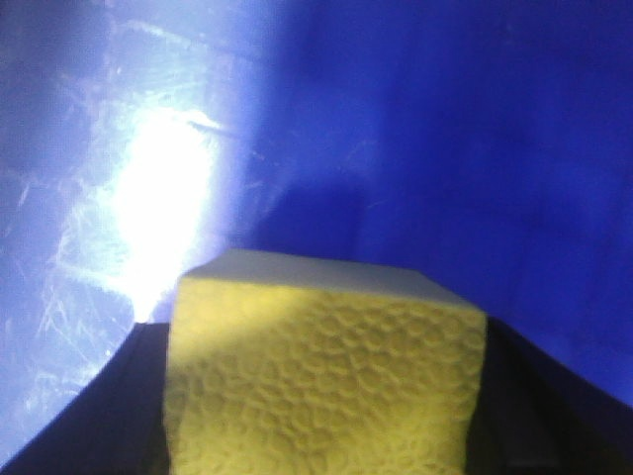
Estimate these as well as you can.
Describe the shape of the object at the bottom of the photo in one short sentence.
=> It looks like a block with a roughly rectangular face and fairly straight edges.
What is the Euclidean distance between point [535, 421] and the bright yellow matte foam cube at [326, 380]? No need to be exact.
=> 3 centimeters
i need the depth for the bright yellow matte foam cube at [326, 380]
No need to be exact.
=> 8 centimeters
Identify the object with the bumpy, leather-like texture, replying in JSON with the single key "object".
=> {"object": "yellow textured block"}
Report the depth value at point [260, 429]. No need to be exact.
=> 8 centimeters
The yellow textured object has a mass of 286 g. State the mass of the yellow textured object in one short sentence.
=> The yellow textured object has a mass of 286 g.
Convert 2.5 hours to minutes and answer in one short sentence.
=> 2.5 hours is 150 minutes.
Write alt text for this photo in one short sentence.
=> Close-up of a yellow block with a pebbled texture in front of a shiny, scratched blue surface.
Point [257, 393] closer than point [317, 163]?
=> yes
